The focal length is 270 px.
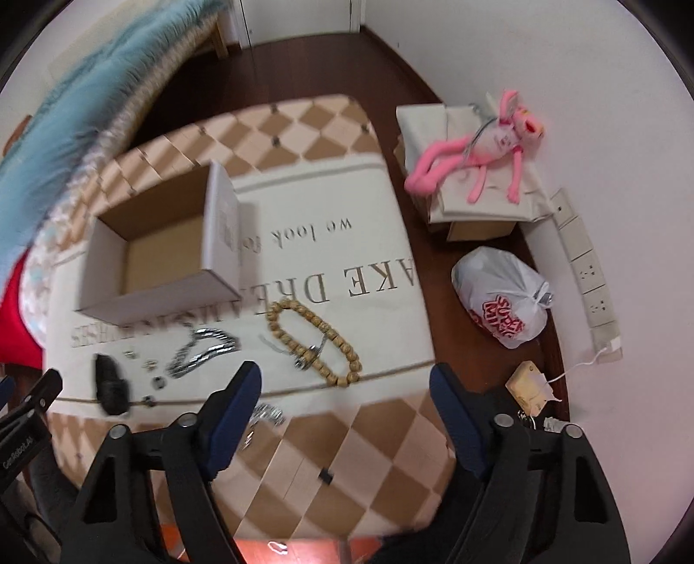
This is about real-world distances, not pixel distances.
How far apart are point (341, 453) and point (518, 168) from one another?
72.5cm

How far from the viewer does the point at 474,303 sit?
23.44 inches

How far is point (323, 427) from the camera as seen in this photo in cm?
20.9

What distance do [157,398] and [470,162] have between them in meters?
0.812

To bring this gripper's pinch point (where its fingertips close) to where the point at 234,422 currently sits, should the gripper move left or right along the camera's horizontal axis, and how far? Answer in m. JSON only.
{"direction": "left", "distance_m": 0.039}

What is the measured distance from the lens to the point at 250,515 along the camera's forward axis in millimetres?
179

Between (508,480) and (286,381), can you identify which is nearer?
(508,480)

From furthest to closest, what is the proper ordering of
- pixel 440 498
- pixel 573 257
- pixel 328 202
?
1. pixel 573 257
2. pixel 328 202
3. pixel 440 498

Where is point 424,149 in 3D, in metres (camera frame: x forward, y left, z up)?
(0.605, -0.209, 0.380)

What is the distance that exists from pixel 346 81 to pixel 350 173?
47.45 inches

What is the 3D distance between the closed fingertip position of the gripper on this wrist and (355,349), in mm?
101

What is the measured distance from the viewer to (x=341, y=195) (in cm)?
27.7

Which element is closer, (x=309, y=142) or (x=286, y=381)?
(x=286, y=381)

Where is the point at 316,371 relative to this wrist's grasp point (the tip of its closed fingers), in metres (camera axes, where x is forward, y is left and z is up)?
(0.094, 0.025, -0.030)

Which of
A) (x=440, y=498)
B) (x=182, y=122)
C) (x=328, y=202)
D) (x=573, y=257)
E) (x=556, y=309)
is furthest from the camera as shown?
(x=182, y=122)

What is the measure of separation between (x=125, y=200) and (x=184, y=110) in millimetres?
1352

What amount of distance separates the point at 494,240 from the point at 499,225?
0.102 metres

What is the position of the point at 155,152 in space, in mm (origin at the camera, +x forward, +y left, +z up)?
(312, 313, 235)

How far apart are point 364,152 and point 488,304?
17.74 inches

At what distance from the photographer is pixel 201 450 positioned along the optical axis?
0.061 meters

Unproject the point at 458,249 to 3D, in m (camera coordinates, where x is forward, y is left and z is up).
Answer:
(0.745, -0.342, 0.136)

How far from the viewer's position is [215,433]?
6.7cm

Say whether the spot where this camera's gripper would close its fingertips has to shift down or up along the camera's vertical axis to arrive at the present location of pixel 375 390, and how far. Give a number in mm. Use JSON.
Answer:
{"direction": "down", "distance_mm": 46}

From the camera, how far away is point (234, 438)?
7.7 centimetres

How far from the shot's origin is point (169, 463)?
5.0 cm

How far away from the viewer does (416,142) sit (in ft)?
2.040

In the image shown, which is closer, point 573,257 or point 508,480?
point 508,480
